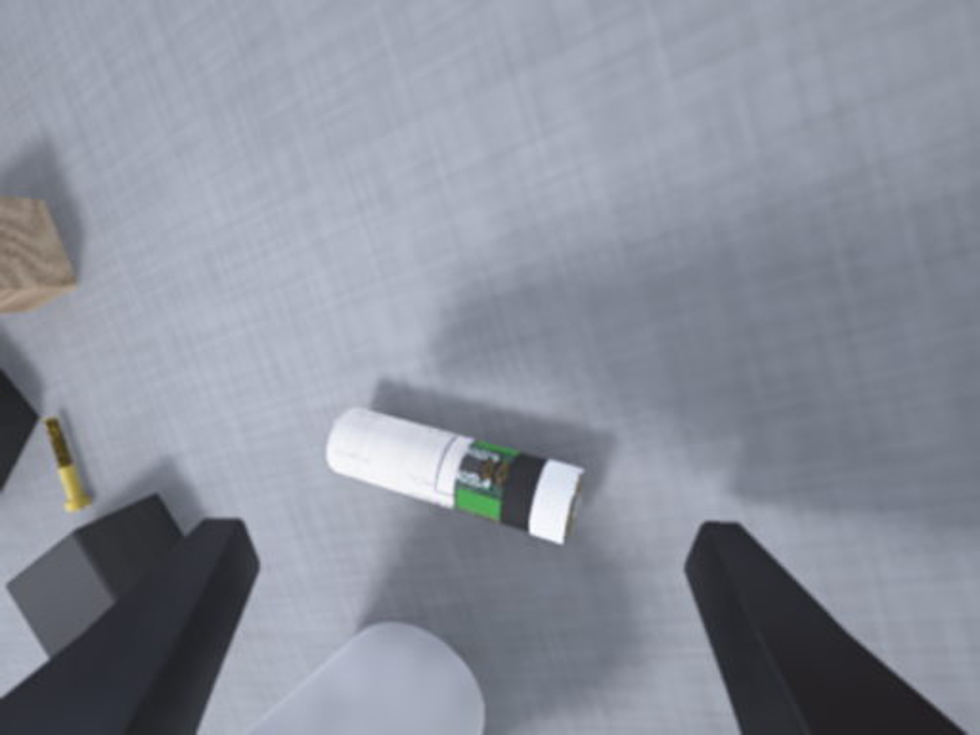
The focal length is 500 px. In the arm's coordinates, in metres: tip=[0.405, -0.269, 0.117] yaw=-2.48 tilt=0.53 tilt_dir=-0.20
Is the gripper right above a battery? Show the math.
Battery: pixel (458, 471)
Going straight down, the gripper lands at: (503, 502)
Gap right in the picture ≈ -0.012 m
Gap up in the picture ≈ 0.006 m
Picture right, in the arm's axes = (cos(yaw), sin(yaw)) = (cos(-2.48), sin(-2.48)) = (-0.789, -0.614)
Picture up, in the arm's axes = (-sin(yaw), cos(yaw)) = (0.614, -0.789)
Move = gap right * picture right + gap up * picture up = -0.012 * (-0.789, -0.614) + 0.006 * (0.614, -0.789) = (0.013, 0.003) m
Goal = tip + move = (0.405, -0.269) + (0.013, 0.003) = (0.418, -0.266) m
Distance to move = sqrt(0.013^2 + 0.003^2) = 0.013 m
Lined up (within 0.02 m)? 0.013 < 0.02, so yes
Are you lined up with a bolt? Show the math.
Bolt: pixel (66, 466)
Going straight down, the gripper lands at: (503, 502)
Gap right in the picture ≈ -0.183 m
Gap up in the picture ≈ -0.027 m (as if seen from straight overhead; perspective puts the point's pixel above the landing spot)
Picture right, in the arm's axes = (cos(yaw), sin(yaw)) = (cos(-2.48), sin(-2.48)) = (-0.789, -0.614)
Picture up, in the arm's axes = (-sin(yaw), cos(yaw)) = (0.614, -0.789)
Move = gap right * picture right + gap up * picture up = -0.183 * (-0.789, -0.614) + (-0.027) * (0.614, -0.789) = (0.128, 0.134) m
Goal = tip + move = (0.405, -0.269) + (0.128, 0.134) = (0.533, -0.135) m
Distance to move = sqrt(0.128^2 + 0.134^2) = 0.185 m
Lined up (within 0.02 m)? 0.185 >= 0.02, so no
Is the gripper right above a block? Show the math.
Block: pixel (92, 571)
Going straight down, the gripper lands at: (503, 502)
Gap right in the picture ≈ -0.134 m
Gap up in the picture ≈ -0.045 m
Picture right, in the arm's axes = (cos(yaw), sin(yaw)) = (cos(-2.48), sin(-2.48)) = (-0.789, -0.614)
Picture up, in the arm's axes = (-sin(yaw), cos(yaw)) = (0.614, -0.789)
Move = gap right * picture right + gap up * picture up = -0.134 * (-0.789, -0.614) + (-0.045) * (0.614, -0.789) = (0.078, 0.118) m
Goal = tip + move = (0.405, -0.269) + (0.078, 0.118) = (0.483, -0.151) m
Distance to move = sqrt(0.078^2 + 0.118^2) = 0.141 m
Lined up (within 0.02 m)? 0.141 >= 0.02, so no
